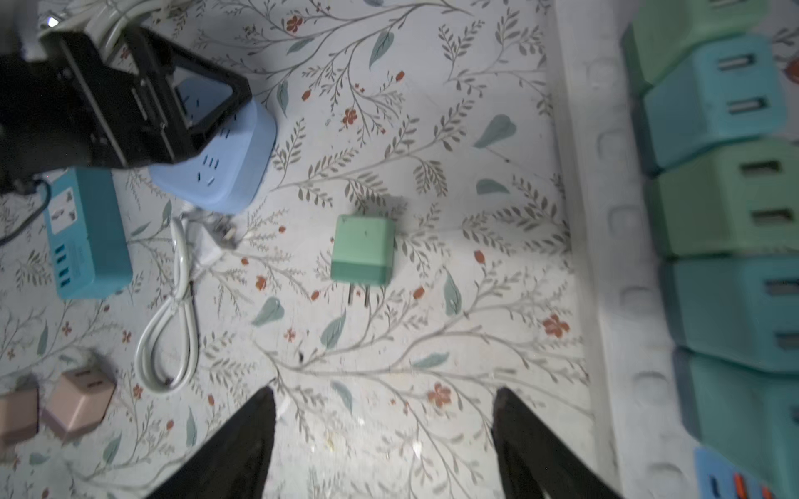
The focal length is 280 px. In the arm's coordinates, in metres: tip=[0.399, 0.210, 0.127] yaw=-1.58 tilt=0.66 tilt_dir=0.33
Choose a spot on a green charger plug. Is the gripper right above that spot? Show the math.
Green charger plug: at (362, 264)
Spot straight below the gripper: (421, 339)
Gap right in the picture: about -0.036 m
Gap up in the picture: about 0.052 m
Picture right, in the arm's axes = (cos(yaw), sin(yaw)) = (cos(-1.58), sin(-1.58)) = (-0.009, -1.000)
Picture up, in the arm's axes = (-sin(yaw), cos(yaw)) = (1.000, -0.009)
Move = gap right * picture right + gap up * picture up = -0.036 * (-0.009, -1.000) + 0.052 * (1.000, -0.009) = (0.052, 0.036) m
Target = tip + move = (0.399, 0.210) + (0.052, 0.036) = (0.451, 0.246) m
Distance to move = sqrt(0.052^2 + 0.036^2) = 0.063 m
Lined up (within 0.02 m)? 0.063 >= 0.02, so no
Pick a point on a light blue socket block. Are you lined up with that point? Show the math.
Light blue socket block: at (692, 122)
Spot straight below the gripper: (421, 339)
Gap right in the picture: about 0.128 m
Gap up in the picture: about 0.103 m
Picture right, in the arm's axes = (cos(yaw), sin(yaw)) = (cos(-1.58), sin(-1.58)) = (-0.009, -1.000)
Picture up, in the arm's axes = (-sin(yaw), cos(yaw)) = (1.000, -0.009)
Move = gap right * picture right + gap up * picture up = 0.128 * (-0.009, -1.000) + 0.103 * (1.000, -0.009) = (0.102, -0.129) m
Target = tip + move = (0.399, 0.210) + (0.102, -0.129) = (0.501, 0.081) m
Distance to move = sqrt(0.102^2 + (-0.129)^2) = 0.164 m
Lined up (within 0.02 m)? 0.164 >= 0.02, so no
